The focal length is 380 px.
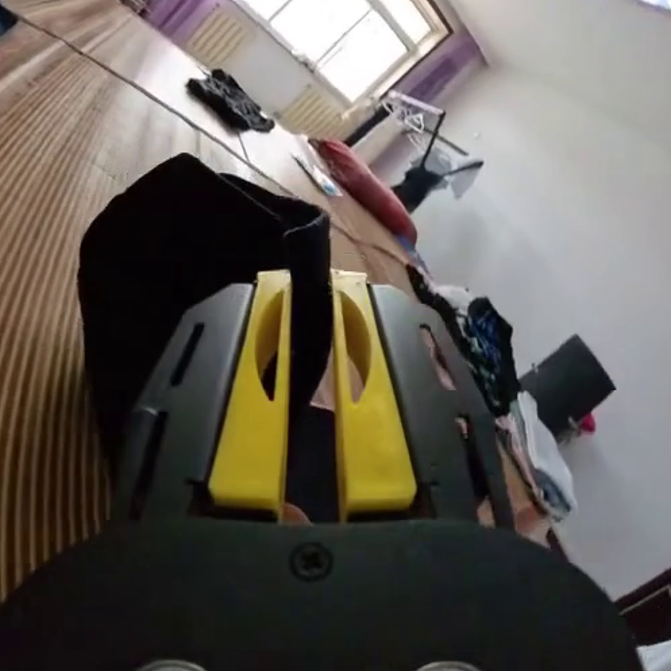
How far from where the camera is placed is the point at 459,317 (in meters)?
2.137

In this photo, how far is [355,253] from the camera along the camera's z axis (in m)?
2.089

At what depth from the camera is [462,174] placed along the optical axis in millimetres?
5113

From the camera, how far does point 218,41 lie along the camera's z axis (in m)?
4.644

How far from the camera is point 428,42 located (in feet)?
18.188
